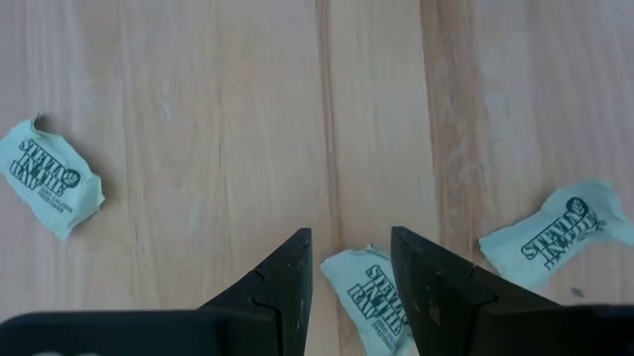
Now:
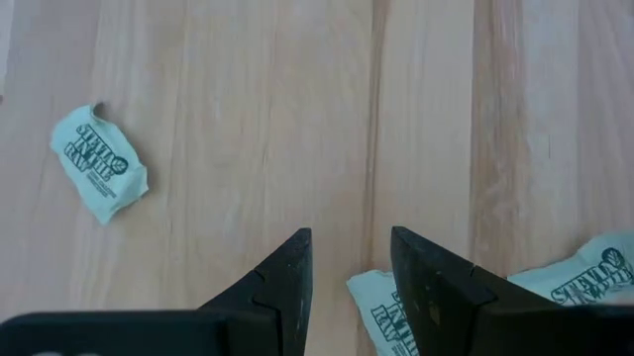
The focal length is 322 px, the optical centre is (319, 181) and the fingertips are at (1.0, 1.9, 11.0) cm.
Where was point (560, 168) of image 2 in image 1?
[519, 124]
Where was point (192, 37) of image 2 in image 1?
[130, 35]
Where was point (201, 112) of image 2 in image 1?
[150, 112]
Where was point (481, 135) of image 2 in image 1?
[439, 104]
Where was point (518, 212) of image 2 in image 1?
[483, 172]
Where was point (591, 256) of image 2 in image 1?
[556, 208]
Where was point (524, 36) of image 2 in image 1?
out of view
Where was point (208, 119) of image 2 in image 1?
[158, 119]
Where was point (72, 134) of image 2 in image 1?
[15, 152]
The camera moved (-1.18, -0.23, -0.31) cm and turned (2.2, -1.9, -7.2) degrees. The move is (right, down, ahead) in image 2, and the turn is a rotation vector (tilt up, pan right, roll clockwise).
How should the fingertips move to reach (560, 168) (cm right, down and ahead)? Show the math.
Match in image 1: (519, 124)
Lens distortion: small
With the camera's turn undone = (519, 124) rotated by (-2.2, 1.9, 7.2) degrees = (538, 162)
Shift in x = 538 - 560 = -22 px
Pixels from centre = 538 - 319 = 219 px
Depth = (focal length * move right - pixels from centre * move ahead) / shift = (322 * (-1.18) - 219 * (-0.31)) / (-22) = (-379.96 - (-67.89)) / (-22) = -312.07 / (-22) = 14.2 cm
Right of the camera ≈ 10.8 cm
Down from the camera ≈ -0.6 cm
Offset = (right, down, depth) - fingertips = (10.8, -0.6, 14.2) - (1.0, 1.9, 11.0) = (9.8, -2.5, 3.2) cm
Between the fingers? no
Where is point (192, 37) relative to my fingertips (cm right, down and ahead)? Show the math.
Match in image 1: (130, 35)
Lens distortion: small
With the camera's turn undone = (130, 35) rotated by (-2.2, 1.9, 7.2) degrees = (165, 31)
Shift in x = 165 - 192 = -27 px
Pixels from centre = 165 - 319 = -154 px
Depth = (focal length * move right - pixels from centre * move ahead) / shift = (322 * (-1.18) - (-154) * (-0.31)) / (-27) = (-379.96 - 47.74) / (-27) = -427.7 / (-27) = 15.8 cm
Right of the camera = (x - centre x) * depth / focal length = (192 - 319) * 15.8 / 322 = -6.2 cm
Down from the camera = (y - centre y) * depth / focal length = (37 - 181) * 15.8 / 322 = -7.1 cm
Offset = (right, down, depth) - fingertips = (-6.2, -7.1, 15.8) - (1.0, 1.9, 11.0) = (-7.2, -9.0, 4.8) cm
Between the fingers? no
